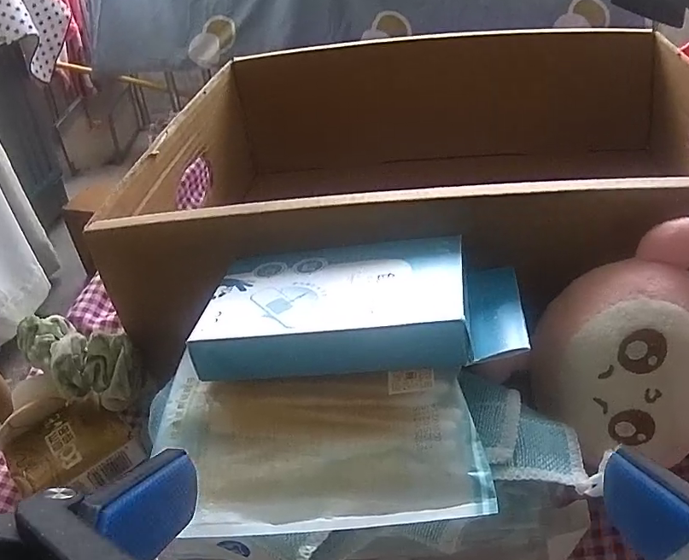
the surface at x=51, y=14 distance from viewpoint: 148.6 centimeters.
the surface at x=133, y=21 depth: 190.2 centimeters.
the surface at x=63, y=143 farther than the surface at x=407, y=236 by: 168.6 centimeters.
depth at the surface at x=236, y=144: 53.2 centimeters.
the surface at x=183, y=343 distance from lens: 34.1 centimeters.
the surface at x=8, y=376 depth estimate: 115.3 centimeters.
